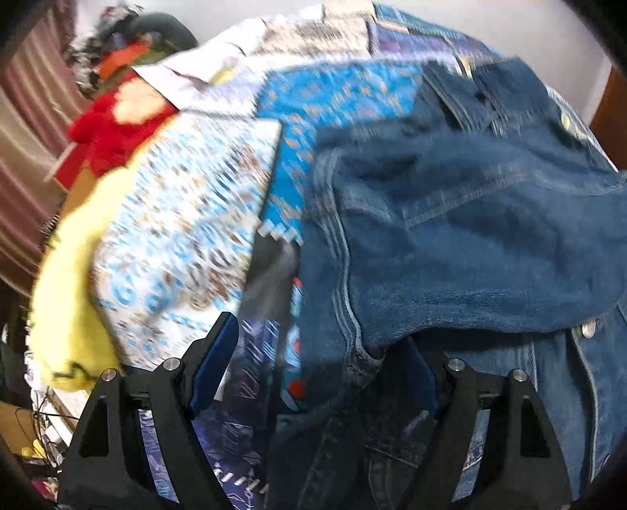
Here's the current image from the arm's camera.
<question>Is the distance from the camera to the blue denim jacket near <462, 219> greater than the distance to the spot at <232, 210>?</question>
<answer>No.</answer>
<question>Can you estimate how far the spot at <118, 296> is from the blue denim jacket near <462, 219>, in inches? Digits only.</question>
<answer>9.6</answer>
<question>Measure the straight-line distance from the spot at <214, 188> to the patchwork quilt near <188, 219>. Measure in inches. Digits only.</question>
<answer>1.3</answer>
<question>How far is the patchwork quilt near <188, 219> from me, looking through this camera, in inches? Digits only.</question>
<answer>6.0</answer>
